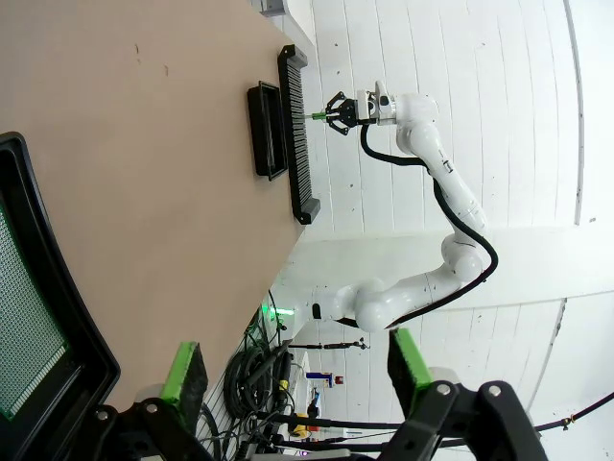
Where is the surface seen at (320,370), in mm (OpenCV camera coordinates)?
(118, 1042, 2533)

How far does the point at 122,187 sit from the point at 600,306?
3.102m

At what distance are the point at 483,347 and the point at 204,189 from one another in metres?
2.432

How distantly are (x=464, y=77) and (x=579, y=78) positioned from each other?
0.872 m

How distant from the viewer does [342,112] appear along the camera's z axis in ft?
3.004

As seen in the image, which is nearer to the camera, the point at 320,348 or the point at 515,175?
the point at 515,175

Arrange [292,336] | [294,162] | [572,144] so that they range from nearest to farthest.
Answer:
[294,162]
[292,336]
[572,144]

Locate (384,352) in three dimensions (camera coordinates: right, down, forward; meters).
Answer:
(0.577, 0.866, 2.401)

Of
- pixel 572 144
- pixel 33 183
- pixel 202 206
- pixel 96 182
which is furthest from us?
pixel 572 144

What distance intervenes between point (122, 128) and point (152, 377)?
0.244 m

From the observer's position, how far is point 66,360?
201 mm

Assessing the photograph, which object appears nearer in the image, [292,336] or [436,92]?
[292,336]

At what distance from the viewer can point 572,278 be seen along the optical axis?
1.906 metres

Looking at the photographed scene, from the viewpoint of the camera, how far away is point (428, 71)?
1.822 metres

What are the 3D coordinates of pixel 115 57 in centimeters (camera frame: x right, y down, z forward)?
(-17.6, -16.4, 25.8)

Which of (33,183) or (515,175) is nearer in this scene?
(33,183)

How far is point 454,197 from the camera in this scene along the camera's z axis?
0.870m

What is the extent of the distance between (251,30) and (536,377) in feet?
10.144

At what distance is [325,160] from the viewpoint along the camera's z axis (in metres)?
2.078

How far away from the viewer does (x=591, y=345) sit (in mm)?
2118

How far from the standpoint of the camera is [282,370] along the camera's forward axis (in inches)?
45.21

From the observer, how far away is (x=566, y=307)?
2054 mm

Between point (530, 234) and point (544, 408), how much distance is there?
1861 mm
